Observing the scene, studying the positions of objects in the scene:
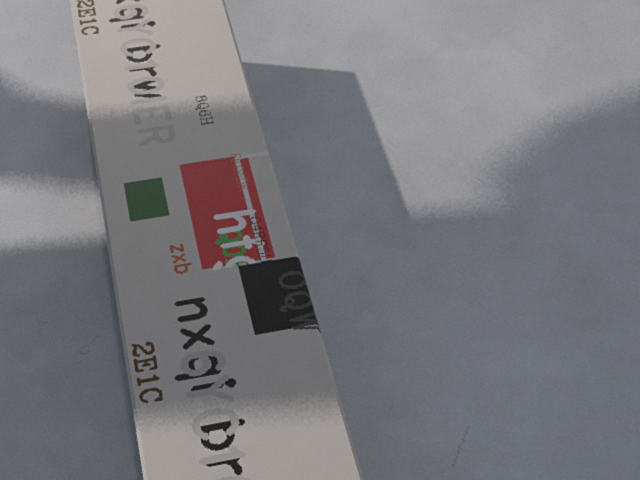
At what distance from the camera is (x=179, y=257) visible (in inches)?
11.58

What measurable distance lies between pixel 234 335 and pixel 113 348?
0.056m

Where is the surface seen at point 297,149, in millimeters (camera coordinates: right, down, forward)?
(-7, -28, 373)

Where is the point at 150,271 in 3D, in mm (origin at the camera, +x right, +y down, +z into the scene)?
(-41, 8, 291)

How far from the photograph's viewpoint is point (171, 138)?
0.322 m

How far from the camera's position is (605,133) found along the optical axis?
0.379m

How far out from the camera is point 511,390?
0.314 meters

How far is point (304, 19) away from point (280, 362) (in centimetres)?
17.6

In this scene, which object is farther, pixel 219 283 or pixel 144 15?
pixel 144 15

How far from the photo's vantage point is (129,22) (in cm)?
35.4

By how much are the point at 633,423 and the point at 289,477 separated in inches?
4.03

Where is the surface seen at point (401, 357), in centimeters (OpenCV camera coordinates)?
(2.2, 3.1, 32.1)

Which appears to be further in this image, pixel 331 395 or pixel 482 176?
pixel 482 176

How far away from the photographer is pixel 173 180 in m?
0.311

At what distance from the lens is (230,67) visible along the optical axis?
0.341 m

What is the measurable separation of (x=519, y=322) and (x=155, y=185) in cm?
10.6

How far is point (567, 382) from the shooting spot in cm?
31.6

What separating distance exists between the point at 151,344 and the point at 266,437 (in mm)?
37

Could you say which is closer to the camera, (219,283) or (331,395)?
(331,395)

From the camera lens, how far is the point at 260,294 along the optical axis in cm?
28.7

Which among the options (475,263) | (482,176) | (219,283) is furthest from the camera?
(482,176)

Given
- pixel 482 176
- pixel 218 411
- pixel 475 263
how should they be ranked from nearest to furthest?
1. pixel 218 411
2. pixel 475 263
3. pixel 482 176

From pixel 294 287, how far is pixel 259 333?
0.052 ft
